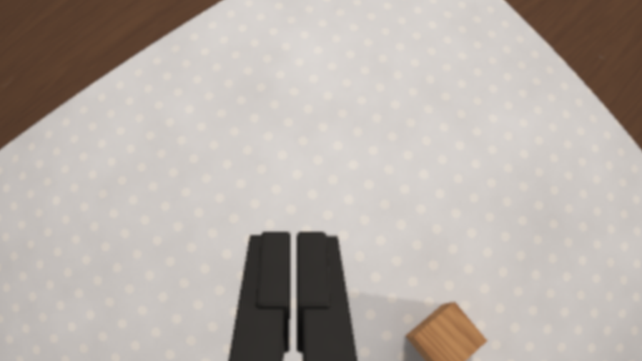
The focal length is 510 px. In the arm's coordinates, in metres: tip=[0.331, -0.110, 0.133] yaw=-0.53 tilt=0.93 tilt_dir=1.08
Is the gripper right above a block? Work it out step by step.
Block: at (446, 338)
Where the gripper would land if lowered straight down: (308, 294)
Error right in the picture ≈ 0.060 m
Error up in the picture ≈ -0.024 m
Picture right, in the arm's axes = (cos(yaw), sin(yaw)) = (cos(-0.53), sin(-0.53)) = (0.863, -0.506)
Picture up, in the arm's axes = (-sin(yaw), cos(yaw)) = (0.506, 0.863)
Move = error right × picture right + error up × picture up = 0.060 × (0.863, -0.506) + (-0.024) × (0.506, 0.863) = (0.040, -0.051) m
New position = tip + move = (0.331, -0.110) + (0.040, -0.051) = (0.371, -0.161) m
Distance to move = √(0.040² + (-0.051)²) = 0.065 m
Lined up (within 0.02 m)? 0.065 ≥ 0.02, so no
